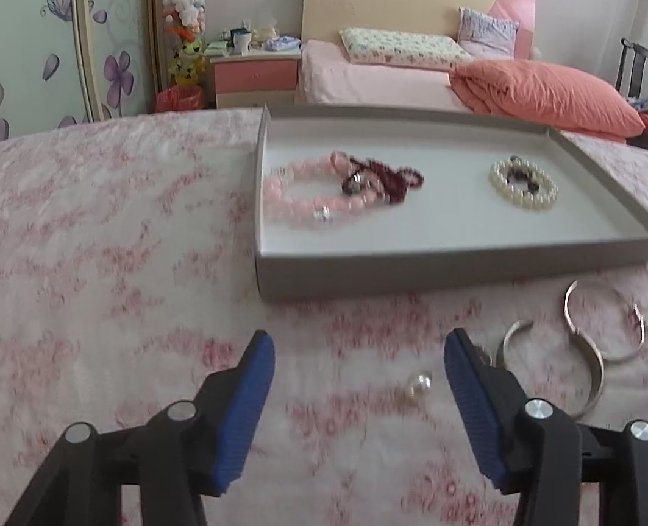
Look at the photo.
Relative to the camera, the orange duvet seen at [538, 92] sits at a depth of 101.1 centimetres.
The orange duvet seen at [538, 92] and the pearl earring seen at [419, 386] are 124.4 centimetres apart.
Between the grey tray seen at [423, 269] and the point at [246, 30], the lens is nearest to the grey tray seen at [423, 269].
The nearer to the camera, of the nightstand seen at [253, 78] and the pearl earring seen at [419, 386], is the pearl earring.
